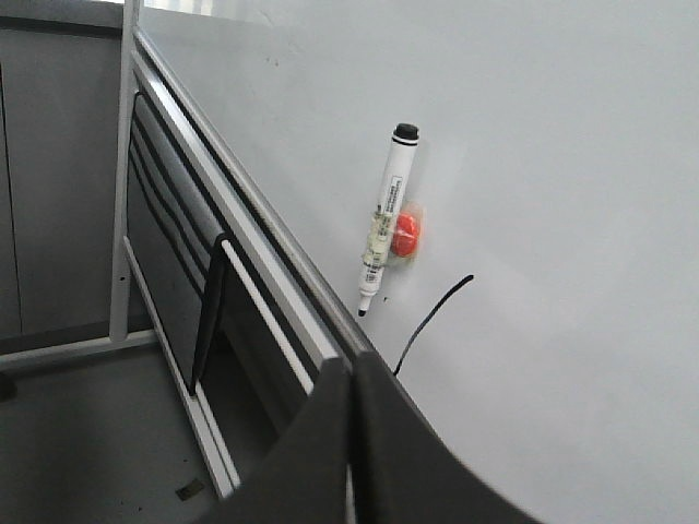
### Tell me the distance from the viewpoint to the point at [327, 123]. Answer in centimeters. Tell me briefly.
Approximately 42.3 centimetres.

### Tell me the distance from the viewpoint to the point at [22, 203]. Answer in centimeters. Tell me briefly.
Approximately 104.9 centimetres.

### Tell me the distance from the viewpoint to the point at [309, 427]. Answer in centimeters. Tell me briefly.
Approximately 8.3 centimetres.

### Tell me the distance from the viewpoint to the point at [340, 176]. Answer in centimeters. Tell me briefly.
Approximately 41.3 centimetres.

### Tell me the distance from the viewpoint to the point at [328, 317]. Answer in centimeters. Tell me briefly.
Approximately 44.6 centimetres.

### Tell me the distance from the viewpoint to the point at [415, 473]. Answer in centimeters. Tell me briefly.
Approximately 7.1 centimetres.

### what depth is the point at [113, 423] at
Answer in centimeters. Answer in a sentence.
The depth is 127.2 centimetres.

